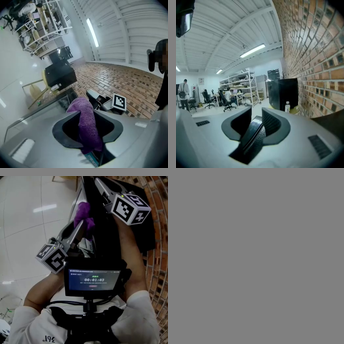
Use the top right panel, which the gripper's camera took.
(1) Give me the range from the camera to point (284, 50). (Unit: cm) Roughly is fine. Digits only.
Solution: 162
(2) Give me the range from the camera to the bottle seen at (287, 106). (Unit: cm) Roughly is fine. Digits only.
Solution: 60
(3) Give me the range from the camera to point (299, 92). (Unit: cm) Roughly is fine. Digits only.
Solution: 84
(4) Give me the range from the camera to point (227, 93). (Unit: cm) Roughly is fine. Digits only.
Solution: 200
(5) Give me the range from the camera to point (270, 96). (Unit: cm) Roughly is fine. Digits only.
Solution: 95
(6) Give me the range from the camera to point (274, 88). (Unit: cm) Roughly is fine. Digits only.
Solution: 76
